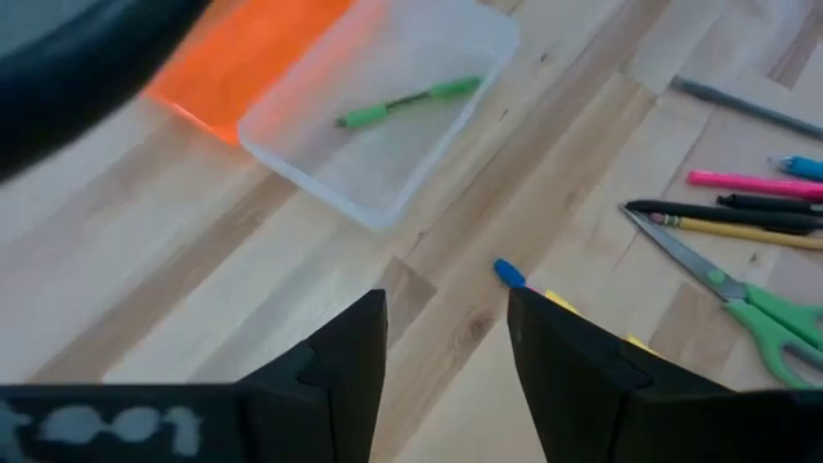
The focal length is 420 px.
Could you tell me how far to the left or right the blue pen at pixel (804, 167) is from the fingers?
The horizontal offset in the image from the tool tip to the blue pen at pixel (804, 167) is 294 millimetres to the right.
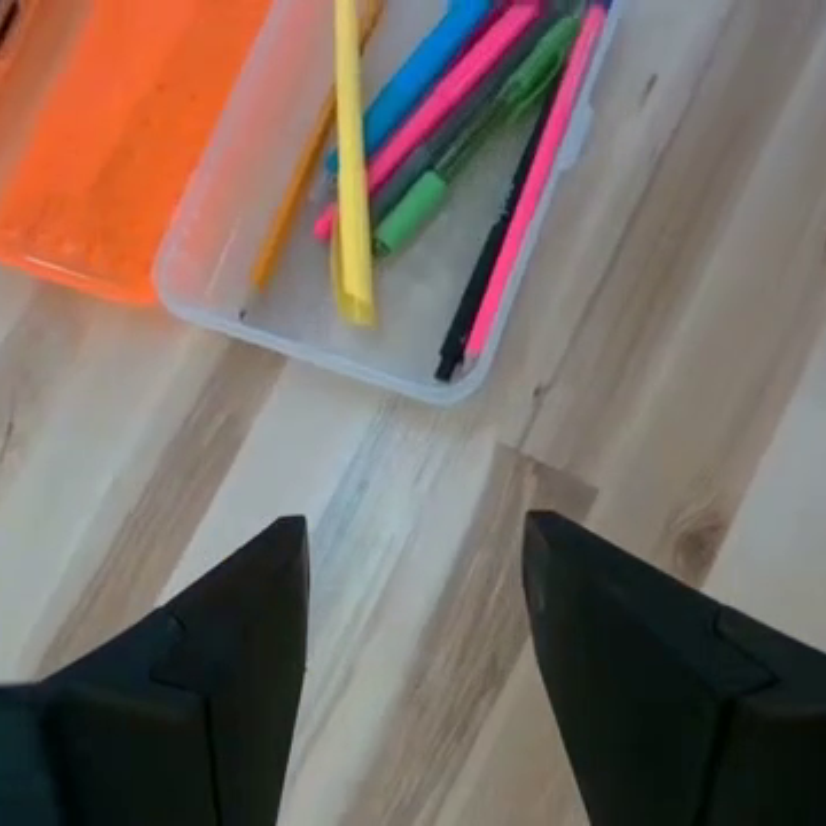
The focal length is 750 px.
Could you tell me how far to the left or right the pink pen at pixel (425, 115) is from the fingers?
The horizontal offset in the image from the tool tip to the pink pen at pixel (425, 115) is 17 millimetres to the right.
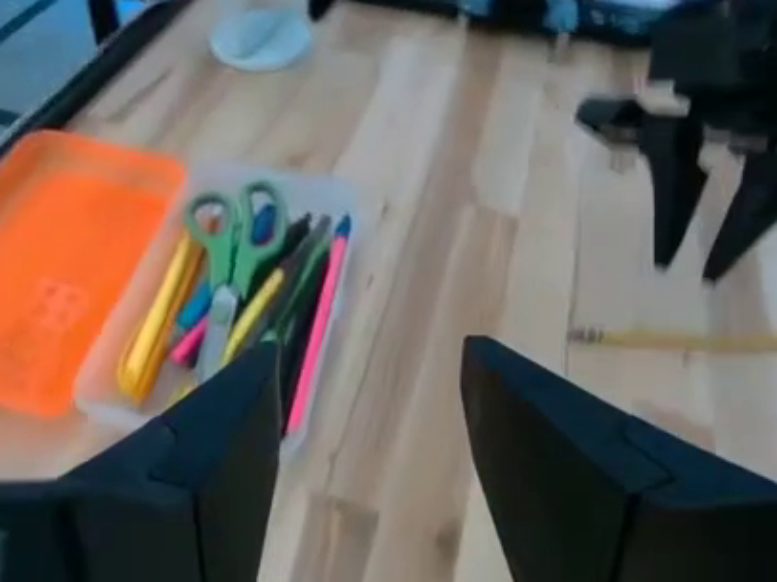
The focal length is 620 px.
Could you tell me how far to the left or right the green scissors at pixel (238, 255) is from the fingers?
The horizontal offset in the image from the tool tip to the green scissors at pixel (238, 255) is 68 millimetres to the left.
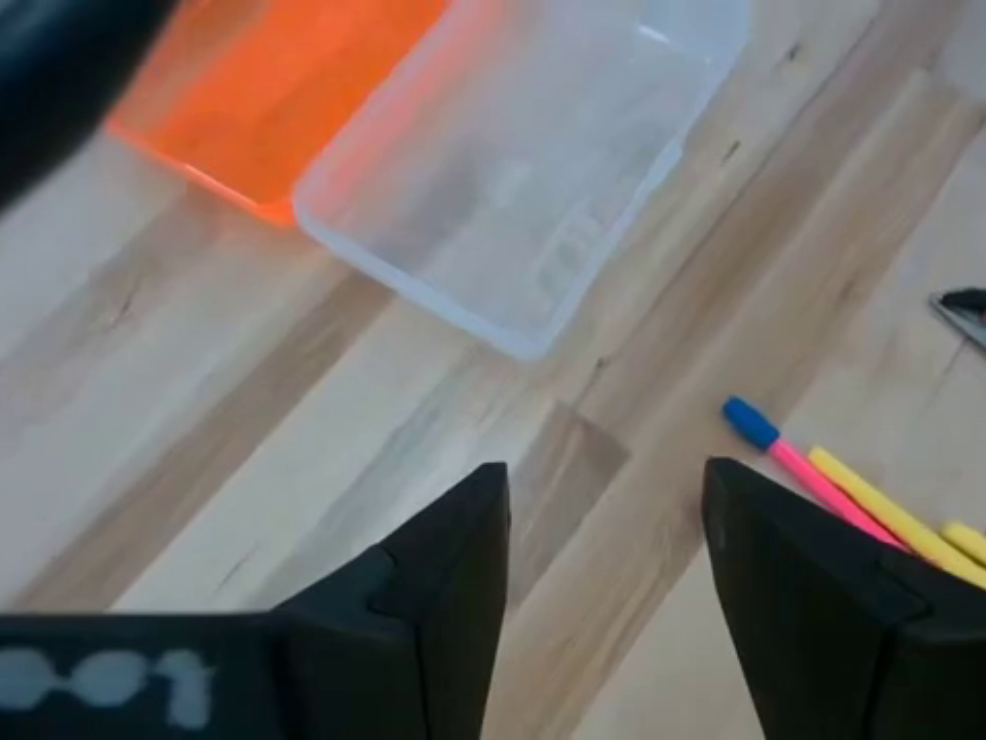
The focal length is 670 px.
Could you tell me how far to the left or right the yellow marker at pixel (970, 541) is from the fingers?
The horizontal offset in the image from the tool tip to the yellow marker at pixel (970, 541) is 152 millimetres to the right.
